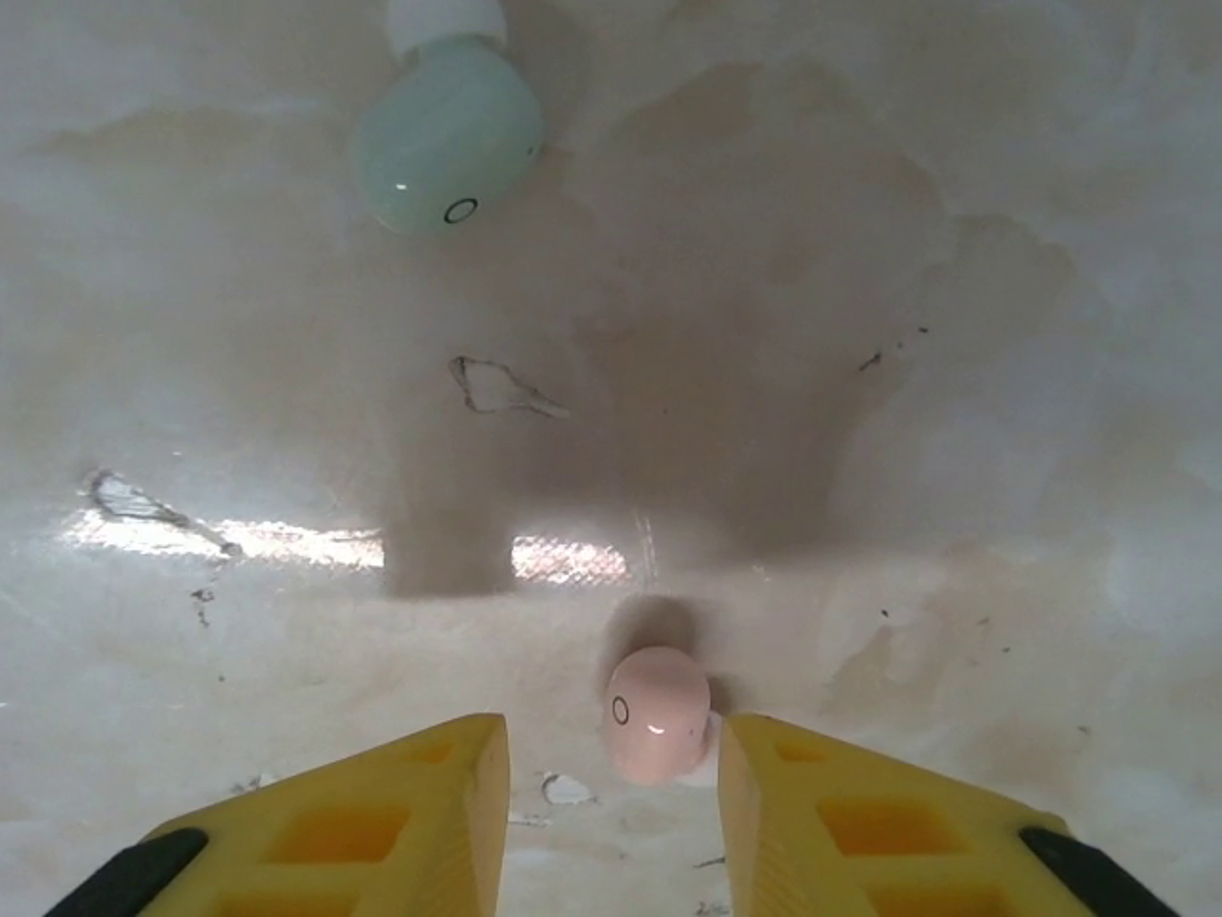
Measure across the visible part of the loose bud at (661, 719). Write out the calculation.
True size ≈ 2.1 cm
Edges: (661, 646), (661, 784)
Size in the image = 784 - 646 = 138 px
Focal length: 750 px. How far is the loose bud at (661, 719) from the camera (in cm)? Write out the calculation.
Distance from the camera = focal length · true size / size in the image = 750 · 2.1 / 138 = 11.4 cm
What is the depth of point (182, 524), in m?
0.102
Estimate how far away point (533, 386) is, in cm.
10.0
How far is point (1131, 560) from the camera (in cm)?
12.1
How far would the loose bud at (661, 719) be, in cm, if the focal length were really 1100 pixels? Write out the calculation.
Distance from the camera = focal length · true size / size in the image = 1100 · 2.1 / 138 = 16.7 cm
